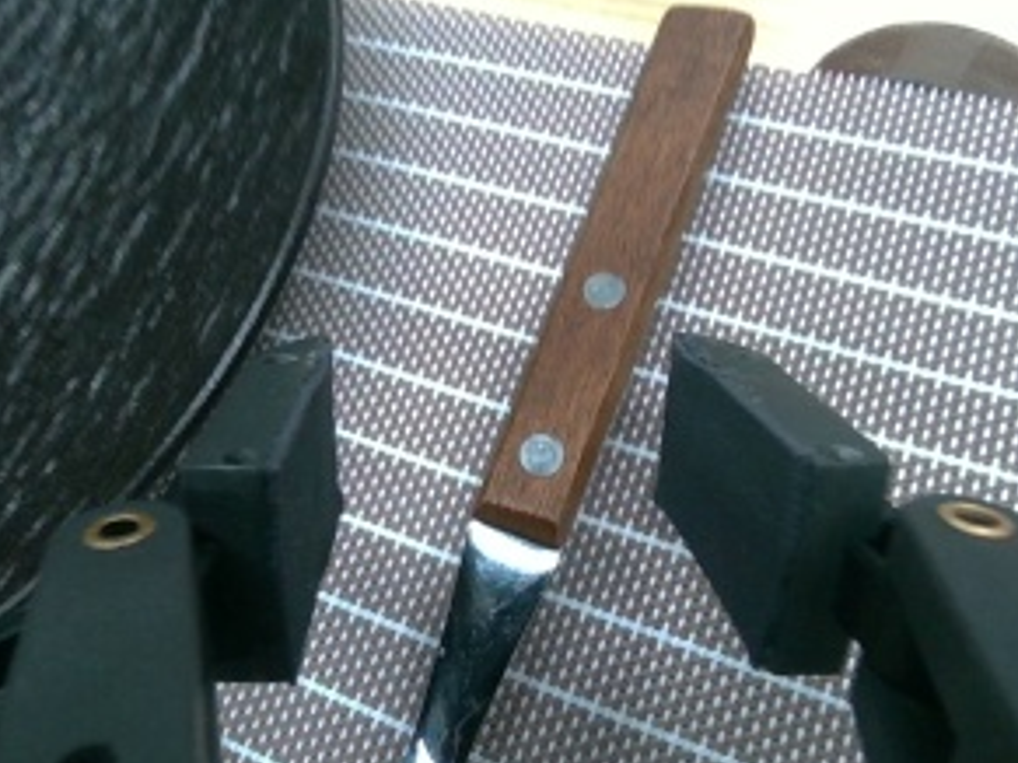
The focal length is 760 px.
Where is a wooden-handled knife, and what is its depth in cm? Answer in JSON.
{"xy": [624, 250], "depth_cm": 11.4}
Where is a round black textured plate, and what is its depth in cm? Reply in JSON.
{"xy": [19, 166], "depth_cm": 14.6}
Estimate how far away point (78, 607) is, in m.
0.06
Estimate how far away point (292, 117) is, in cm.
12.2
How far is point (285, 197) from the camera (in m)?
0.12
